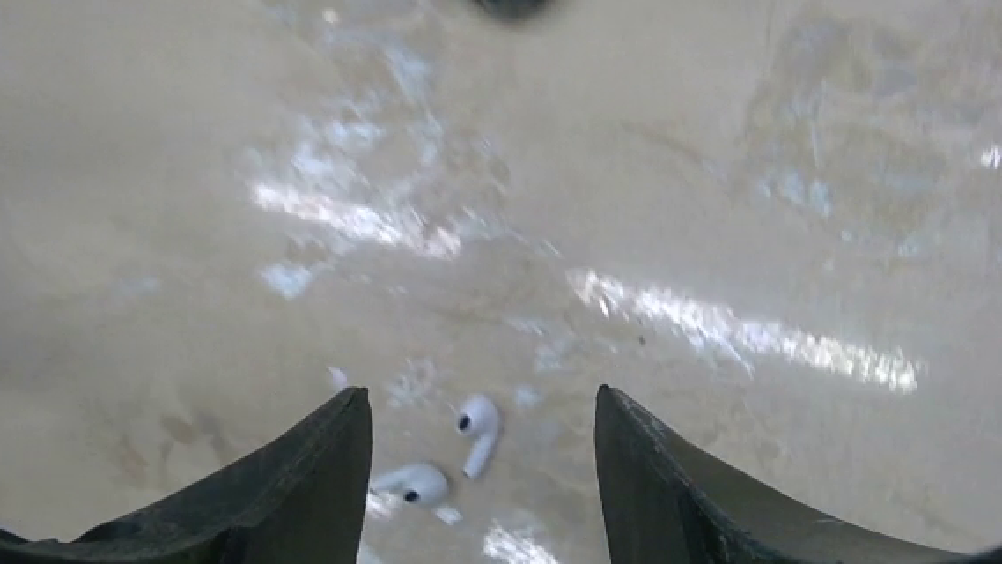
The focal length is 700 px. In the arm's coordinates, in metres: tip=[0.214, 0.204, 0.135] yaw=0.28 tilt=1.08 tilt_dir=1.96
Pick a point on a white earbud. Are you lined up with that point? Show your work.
White earbud: at (479, 420)
Where the gripper would land if lowered straight down: (548, 426)
Gap right in the picture ≈ -0.024 m
Gap up in the picture ≈ 0.002 m
Picture right, in the arm's axes = (cos(yaw), sin(yaw)) = (cos(0.28), sin(0.28)) = (0.961, 0.276)
Picture up, in the arm's axes = (-sin(yaw), cos(yaw)) = (-0.276, 0.961)
Move = gap right × picture right + gap up × picture up = -0.024 × (0.961, 0.276) + 0.002 × (-0.276, 0.961) = (-0.024, -0.005) m
Target = tip + move = (0.214, 0.204) + (-0.024, -0.005) = (0.190, 0.199) m
Length of the move = √((-0.024)² + (-0.005)²) = 0.025 m
Lined up (within 0.02 m)? 0.025 ≥ 0.02, so no
